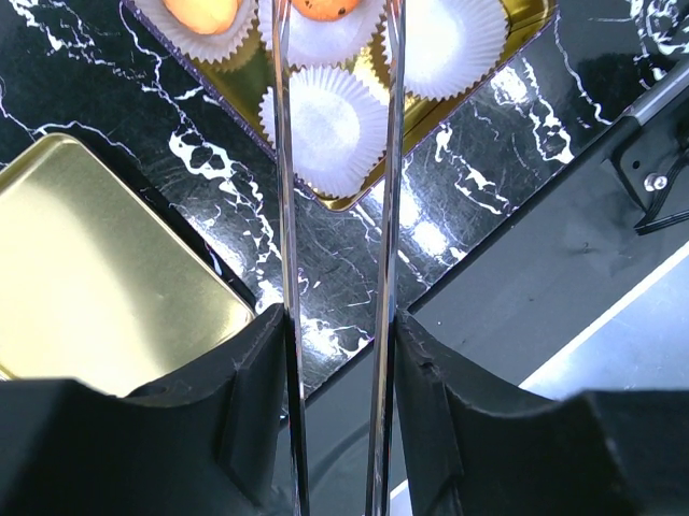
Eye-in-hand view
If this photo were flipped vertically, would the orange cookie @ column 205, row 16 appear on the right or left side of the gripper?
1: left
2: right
1
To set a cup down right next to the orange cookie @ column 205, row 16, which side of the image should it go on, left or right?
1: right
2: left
2
